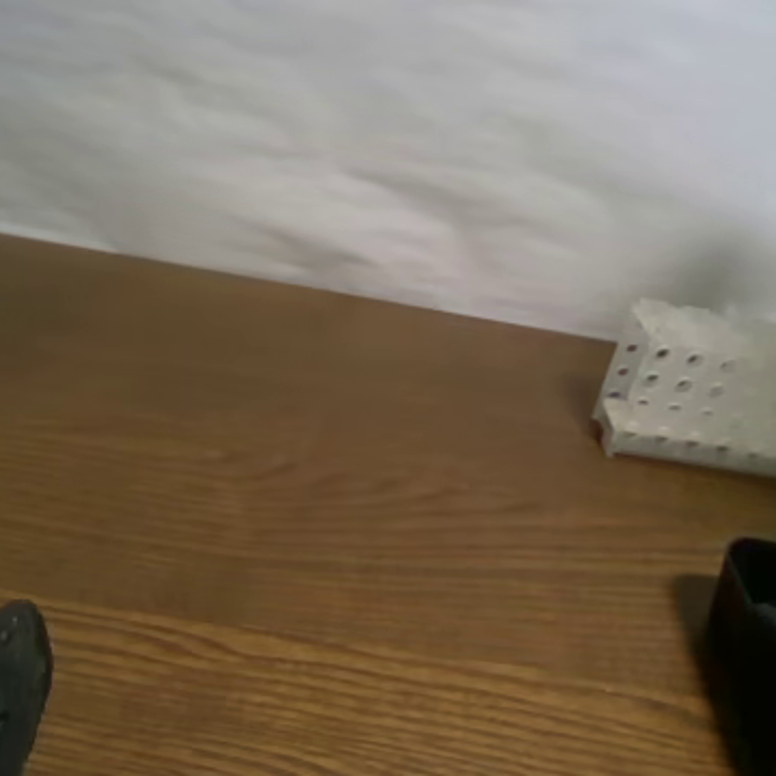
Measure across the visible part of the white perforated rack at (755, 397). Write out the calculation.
Actual size ≈ 10.2 cm
Edge pixels: (743, 471), (769, 325)
Apparent size = sqrt((769 - 743)^2 + (471 - 325)^2) = 148 px
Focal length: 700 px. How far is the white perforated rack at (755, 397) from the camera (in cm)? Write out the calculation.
Depth = focal length * actual size / apparent size = 700 * 10.2 / 148 = 48.2 cm
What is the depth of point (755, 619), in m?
0.31
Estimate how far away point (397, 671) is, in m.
0.30
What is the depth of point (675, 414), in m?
0.47
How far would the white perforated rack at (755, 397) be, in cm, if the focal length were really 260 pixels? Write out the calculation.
Depth = focal length * actual size / apparent size = 260 * 10.2 / 148 = 17.9 cm
